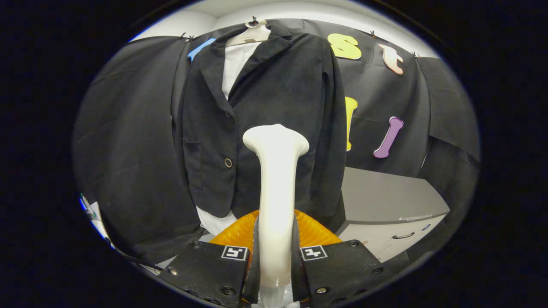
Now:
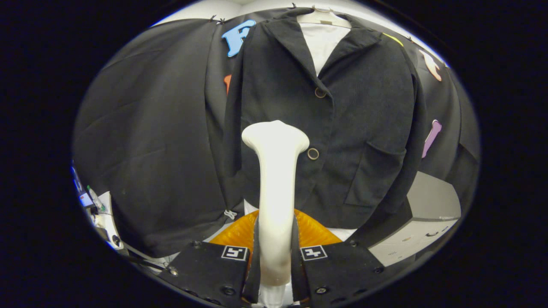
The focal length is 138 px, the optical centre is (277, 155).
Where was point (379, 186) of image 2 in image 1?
hidden
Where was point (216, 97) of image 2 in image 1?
hidden
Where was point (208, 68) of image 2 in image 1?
[174, 88]
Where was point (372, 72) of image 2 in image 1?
[272, 83]
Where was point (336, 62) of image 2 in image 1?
[240, 83]
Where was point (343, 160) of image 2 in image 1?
[250, 166]
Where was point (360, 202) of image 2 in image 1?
hidden
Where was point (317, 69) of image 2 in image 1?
[227, 93]
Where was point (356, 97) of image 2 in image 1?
[255, 111]
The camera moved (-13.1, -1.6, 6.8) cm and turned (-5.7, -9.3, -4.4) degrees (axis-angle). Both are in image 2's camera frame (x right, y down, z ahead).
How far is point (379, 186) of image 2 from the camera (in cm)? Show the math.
Same point in image 1: hidden, so can't triangulate
Estimated depth ≈ 21.1 cm
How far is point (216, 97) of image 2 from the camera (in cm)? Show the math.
Same point in image 1: hidden, so can't triangulate
Estimated depth ≈ 74.3 cm
